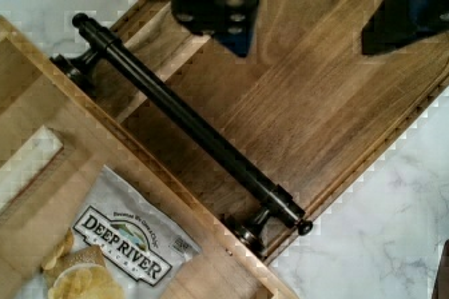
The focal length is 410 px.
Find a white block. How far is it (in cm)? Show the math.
Pixel: (10, 179)
Edge pixels: (1, 167), (23, 189)
Span in pixels = √((23 − 1)² + (189 − 167)²) = 31 px
True span ≈ 3.0 cm
Distance = focal length × true span ÷ span in pixels = 410 × 3.0 ÷ 31 = 39.7 cm
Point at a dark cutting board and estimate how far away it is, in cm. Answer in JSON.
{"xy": [337, 114], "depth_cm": 44.6}
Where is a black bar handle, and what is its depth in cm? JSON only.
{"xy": [190, 123], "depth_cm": 38.1}
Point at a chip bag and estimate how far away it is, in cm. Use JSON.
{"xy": [116, 254], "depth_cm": 39.0}
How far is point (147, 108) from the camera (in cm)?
45.8
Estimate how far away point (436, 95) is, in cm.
44.2
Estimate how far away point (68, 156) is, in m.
0.436
